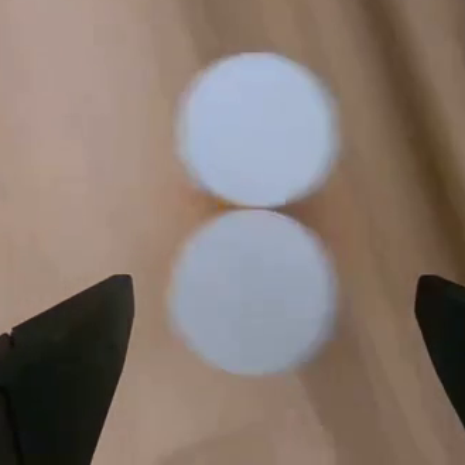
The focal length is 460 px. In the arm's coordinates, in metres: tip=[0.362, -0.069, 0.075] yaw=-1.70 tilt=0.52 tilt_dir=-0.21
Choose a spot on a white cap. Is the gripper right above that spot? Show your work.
White cap: pixel (255, 303)
Where the gripper would land: (272, 290)
Gap right in the image ≈ -0.005 m
Gap up in the image ≈ -0.003 m
Image right, in the arm's axes = (cos(yaw), sin(yaw)) = (cos(-1.70), sin(-1.70)) = (-0.129, -0.992)
Image up, in the arm's axes = (-sin(yaw), cos(yaw)) = (0.992, -0.129)
Move = gap right × image right + gap up × image up = -0.005 × (-0.129, -0.992) + (-0.003) × (0.992, -0.129) = (-0.002, 0.005) m
Target = tip + move = (0.362, -0.069) + (-0.002, 0.005) = (0.360, -0.064) m
Distance to move = √((-0.002)² + 0.005²) = 0.005 m
Lined up (within 0.02 m)? 0.005 < 0.02, so yes
